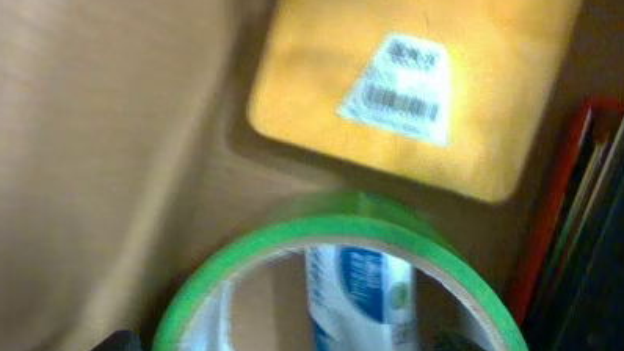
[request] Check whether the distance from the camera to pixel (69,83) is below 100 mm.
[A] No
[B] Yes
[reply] B
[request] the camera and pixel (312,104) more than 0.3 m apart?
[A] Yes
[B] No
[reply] B
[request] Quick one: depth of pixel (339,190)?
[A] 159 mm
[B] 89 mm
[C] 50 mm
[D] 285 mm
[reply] A
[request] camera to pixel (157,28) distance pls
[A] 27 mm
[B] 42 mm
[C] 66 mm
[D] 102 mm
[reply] D
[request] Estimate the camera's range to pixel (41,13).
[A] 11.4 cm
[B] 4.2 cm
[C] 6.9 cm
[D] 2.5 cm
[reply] C
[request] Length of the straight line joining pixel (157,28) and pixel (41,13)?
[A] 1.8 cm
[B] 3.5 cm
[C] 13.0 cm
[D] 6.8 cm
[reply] B
